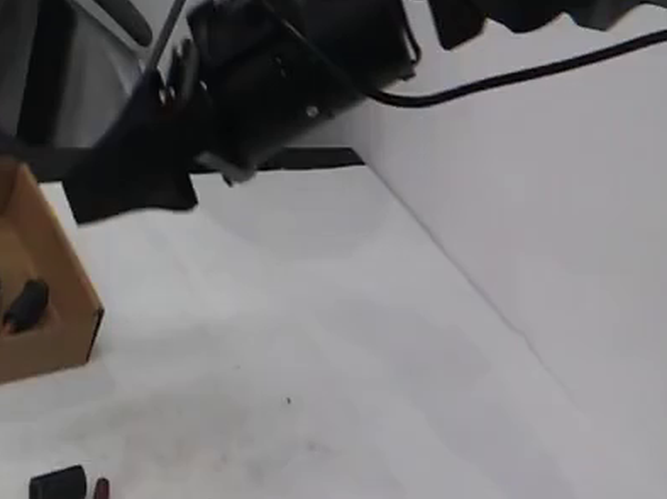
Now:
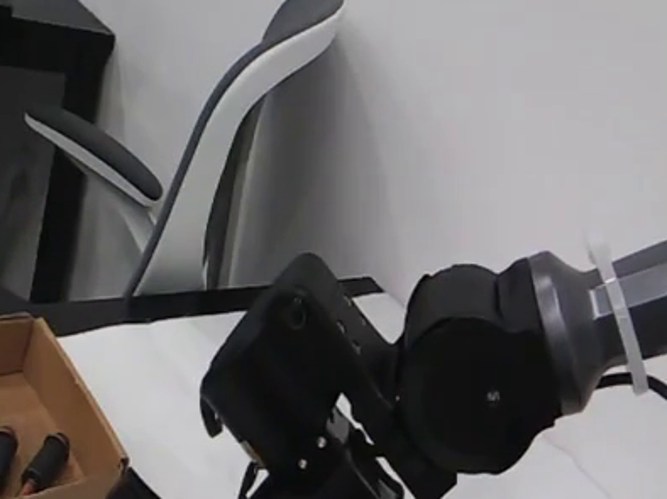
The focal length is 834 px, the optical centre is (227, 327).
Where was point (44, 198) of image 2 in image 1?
[35, 31]
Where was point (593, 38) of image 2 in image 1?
out of view
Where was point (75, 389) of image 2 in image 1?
[58, 239]
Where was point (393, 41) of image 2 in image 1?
out of view
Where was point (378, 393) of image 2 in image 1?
moved
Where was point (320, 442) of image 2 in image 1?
moved
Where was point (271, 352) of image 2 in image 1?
moved
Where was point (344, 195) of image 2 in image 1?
hidden
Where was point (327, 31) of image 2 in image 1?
out of view
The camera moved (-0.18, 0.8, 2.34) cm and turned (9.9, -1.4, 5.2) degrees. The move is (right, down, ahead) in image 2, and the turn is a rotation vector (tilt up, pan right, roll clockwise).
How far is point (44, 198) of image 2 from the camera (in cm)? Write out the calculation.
Same point in image 1: (35, 31)
Lens distortion: small
Corrected for the turn = (35, 31) rotated by (-9.9, 1.4, -5.2) degrees = (46, 203)
Shift in y = 203 - 198 = 5 px, too small to triangulate
Depth by eye ≈ 142.3 cm
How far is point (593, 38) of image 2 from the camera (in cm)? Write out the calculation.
Same point in image 1: out of view, so can't triangulate
Depth by eye ≈ 63.2 cm
